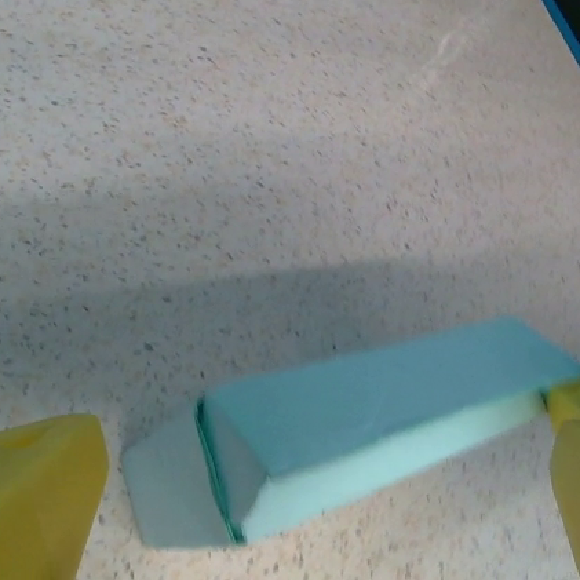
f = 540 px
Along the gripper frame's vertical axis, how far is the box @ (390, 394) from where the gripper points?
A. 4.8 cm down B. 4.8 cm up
A. 4.8 cm down
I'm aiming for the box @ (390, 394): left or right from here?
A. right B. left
A. right
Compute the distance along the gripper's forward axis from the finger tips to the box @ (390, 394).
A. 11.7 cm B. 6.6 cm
B. 6.6 cm
